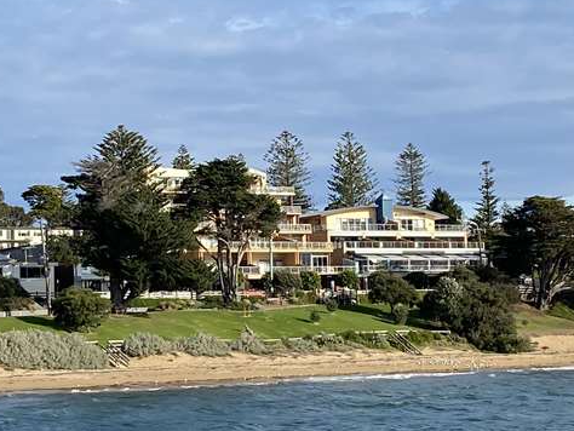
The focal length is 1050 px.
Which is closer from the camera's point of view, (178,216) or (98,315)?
(98,315)

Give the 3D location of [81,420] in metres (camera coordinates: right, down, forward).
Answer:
(-7.72, 7.72, 39.40)

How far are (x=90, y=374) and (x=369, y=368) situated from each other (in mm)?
16663

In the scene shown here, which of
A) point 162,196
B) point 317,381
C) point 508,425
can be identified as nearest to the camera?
point 508,425

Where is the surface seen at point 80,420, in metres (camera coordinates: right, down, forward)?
(-7.76, 7.72, 39.40)

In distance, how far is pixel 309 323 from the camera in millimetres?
68403

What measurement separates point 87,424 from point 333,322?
32.7 meters

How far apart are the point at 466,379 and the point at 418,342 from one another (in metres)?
11.3

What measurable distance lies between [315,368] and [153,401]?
50.8ft

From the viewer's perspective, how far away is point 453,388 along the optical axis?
171 feet

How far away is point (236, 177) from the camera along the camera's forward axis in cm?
7626

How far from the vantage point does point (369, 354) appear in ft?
209

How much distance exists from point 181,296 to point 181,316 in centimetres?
1197

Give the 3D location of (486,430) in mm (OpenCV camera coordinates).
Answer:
(7204, 7782, 38415)

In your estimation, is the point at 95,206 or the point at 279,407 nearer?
the point at 279,407

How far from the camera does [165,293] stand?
259ft

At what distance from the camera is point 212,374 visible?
179 ft

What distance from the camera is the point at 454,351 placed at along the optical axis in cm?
6714

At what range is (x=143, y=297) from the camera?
7665 centimetres

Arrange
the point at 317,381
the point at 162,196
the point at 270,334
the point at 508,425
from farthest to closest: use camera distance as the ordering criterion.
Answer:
the point at 162,196
the point at 270,334
the point at 317,381
the point at 508,425

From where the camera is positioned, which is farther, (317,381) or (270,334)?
(270,334)

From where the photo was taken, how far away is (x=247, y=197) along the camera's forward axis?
251 ft

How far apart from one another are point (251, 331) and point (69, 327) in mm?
11172
